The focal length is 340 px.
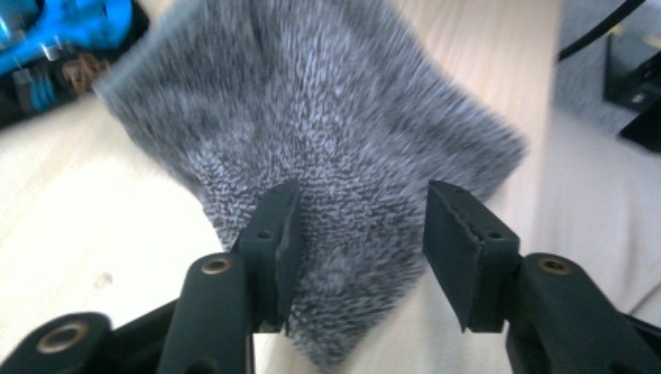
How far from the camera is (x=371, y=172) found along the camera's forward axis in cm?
12.0

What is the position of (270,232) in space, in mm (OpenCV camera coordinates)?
(-13, 10, 73)

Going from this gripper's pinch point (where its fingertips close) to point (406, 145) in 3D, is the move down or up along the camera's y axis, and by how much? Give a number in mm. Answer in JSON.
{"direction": "up", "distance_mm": 24}

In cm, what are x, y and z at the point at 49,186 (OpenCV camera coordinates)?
(-10.8, 0.0, 12.9)

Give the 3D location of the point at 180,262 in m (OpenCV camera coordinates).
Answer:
(-0.055, 0.028, 0.124)

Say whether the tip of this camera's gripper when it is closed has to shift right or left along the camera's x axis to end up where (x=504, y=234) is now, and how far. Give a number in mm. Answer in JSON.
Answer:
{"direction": "right", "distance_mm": 26}

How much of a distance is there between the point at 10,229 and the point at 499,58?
0.742 feet

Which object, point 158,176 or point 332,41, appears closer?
point 158,176

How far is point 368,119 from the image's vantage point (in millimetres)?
139

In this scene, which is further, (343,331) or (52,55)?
(52,55)

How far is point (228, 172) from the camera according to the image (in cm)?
12.1

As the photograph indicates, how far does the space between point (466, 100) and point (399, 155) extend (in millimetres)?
45

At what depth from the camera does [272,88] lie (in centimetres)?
13.9

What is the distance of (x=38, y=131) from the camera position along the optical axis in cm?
13.6

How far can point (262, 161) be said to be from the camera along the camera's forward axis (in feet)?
0.413

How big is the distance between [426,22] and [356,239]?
132mm

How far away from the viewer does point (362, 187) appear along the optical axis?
11.6 cm

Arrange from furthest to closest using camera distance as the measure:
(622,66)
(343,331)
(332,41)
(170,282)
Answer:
(622,66) → (332,41) → (170,282) → (343,331)

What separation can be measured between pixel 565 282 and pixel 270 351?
0.277 feet

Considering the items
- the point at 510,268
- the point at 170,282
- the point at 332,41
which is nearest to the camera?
the point at 510,268

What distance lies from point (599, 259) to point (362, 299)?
6.53 inches

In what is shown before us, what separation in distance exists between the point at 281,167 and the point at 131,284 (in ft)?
0.222

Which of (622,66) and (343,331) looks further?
(622,66)

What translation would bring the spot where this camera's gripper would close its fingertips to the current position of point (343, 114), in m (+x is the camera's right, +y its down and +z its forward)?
(-0.004, -0.037, 0.026)

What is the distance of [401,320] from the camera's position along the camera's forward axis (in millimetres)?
126

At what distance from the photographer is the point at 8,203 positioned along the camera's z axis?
125 mm

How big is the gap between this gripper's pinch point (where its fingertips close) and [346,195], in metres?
0.006
